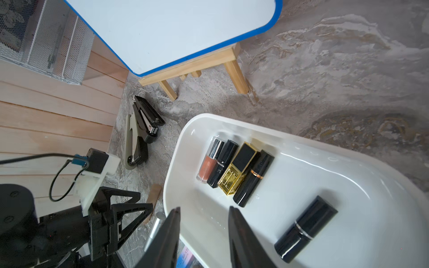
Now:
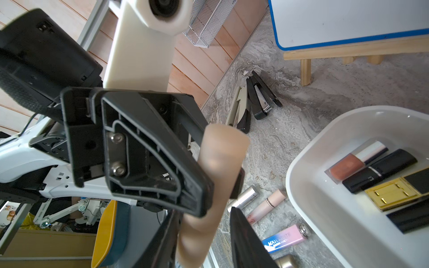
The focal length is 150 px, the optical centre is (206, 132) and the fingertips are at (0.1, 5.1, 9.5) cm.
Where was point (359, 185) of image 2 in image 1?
[215, 179]
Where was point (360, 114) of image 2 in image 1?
[193, 123]
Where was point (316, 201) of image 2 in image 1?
[201, 203]
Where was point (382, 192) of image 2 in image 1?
[225, 179]
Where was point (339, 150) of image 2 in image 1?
[202, 152]
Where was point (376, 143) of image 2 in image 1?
[215, 140]
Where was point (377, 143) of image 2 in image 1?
[215, 139]
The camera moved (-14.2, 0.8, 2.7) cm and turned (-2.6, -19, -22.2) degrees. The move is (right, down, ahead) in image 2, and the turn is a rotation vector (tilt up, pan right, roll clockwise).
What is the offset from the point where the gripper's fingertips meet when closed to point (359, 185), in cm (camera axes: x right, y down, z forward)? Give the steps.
Match in image 1: (215, 179)
Lens distortion: small
Without the rotation = (215, 179) rotated by (2.6, 19, 22.2) degrees = (247, 184)
Parallax in x = 247 - 359 = -112 px
Pixels from centre = 247 - 206 = 41 px
Depth = (focal length × move right - pixels from centre × move ahead) / parallax = (150 × (-14.2) - 41 × 2.7) / (-112) = (-2130 - 110.7) / (-112) = -2240.7 / (-112) = 20.0 cm
Right of the camera ≈ 20.6 cm
Down from the camera ≈ 6.7 cm
Offset = (right, down, depth) - fingertips = (20.6, 6.7, 20.0) - (0.1, 5.1, 9.5) = (20.5, 1.6, 10.5) cm
Would closing now pinch that exact spot? no
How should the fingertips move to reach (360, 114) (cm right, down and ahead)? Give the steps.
Match in image 1: (193, 123)
Lens distortion: small
Without the rotation = (193, 123) rotated by (2.6, 19, 22.2) degrees = (248, 121)
Parallax in x = 248 - 360 = -112 px
Pixels from centre = 248 - 206 = 42 px
Depth = (focal length × move right - pixels from centre × move ahead) / parallax = (150 × (-14.2) - 42 × 2.7) / (-112) = (-2130 - 113.4) / (-112) = -2243.4 / (-112) = 20.0 cm
Right of the camera ≈ 20.7 cm
Down from the camera ≈ -2.3 cm
Offset = (right, down, depth) - fingertips = (20.7, -2.3, 20.0) - (0.1, 5.1, 9.5) = (20.6, -7.4, 10.5) cm
Would closing now pinch that exact spot? no
